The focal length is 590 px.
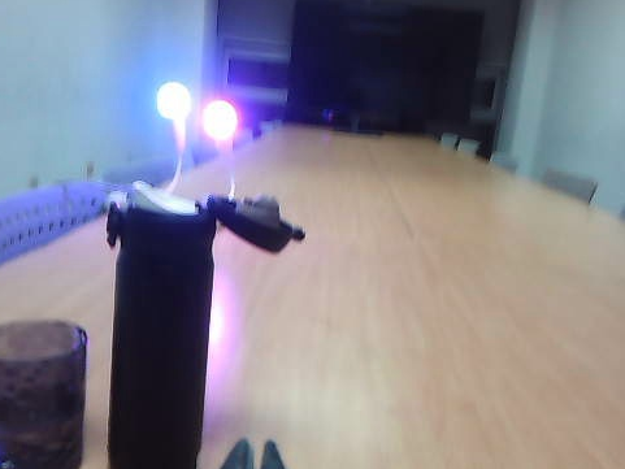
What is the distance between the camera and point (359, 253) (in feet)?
3.830

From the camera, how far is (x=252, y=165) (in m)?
2.452

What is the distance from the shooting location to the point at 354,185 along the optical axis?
7.055 ft

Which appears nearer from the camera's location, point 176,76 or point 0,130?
point 0,130

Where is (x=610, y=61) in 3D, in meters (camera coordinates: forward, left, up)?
(4.427, -2.216, 1.289)

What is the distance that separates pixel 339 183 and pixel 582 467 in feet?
5.584

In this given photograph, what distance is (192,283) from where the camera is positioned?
38.2 cm

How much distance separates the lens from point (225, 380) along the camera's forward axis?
600 mm

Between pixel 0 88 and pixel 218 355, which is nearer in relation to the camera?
pixel 218 355

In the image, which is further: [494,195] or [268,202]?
[494,195]

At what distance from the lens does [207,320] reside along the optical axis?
1.333 ft

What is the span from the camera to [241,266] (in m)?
1.003

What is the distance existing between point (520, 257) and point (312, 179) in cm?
104.5

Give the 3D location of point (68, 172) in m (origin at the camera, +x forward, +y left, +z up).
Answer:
(4.203, 1.744, 0.446)

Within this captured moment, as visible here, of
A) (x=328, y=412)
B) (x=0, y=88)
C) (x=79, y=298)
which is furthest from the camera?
(x=0, y=88)

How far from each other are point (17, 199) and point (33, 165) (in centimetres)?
295.8

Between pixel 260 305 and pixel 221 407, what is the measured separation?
283 mm

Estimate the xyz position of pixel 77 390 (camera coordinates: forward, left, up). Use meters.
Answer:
(0.422, 0.167, -0.111)

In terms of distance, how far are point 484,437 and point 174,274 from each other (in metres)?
0.332

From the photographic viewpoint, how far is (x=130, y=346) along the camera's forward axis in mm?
384

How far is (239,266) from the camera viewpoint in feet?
3.287

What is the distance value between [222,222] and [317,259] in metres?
0.713

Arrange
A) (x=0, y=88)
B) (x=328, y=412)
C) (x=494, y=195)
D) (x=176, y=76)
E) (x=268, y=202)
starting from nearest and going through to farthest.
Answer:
(x=268, y=202), (x=328, y=412), (x=494, y=195), (x=0, y=88), (x=176, y=76)
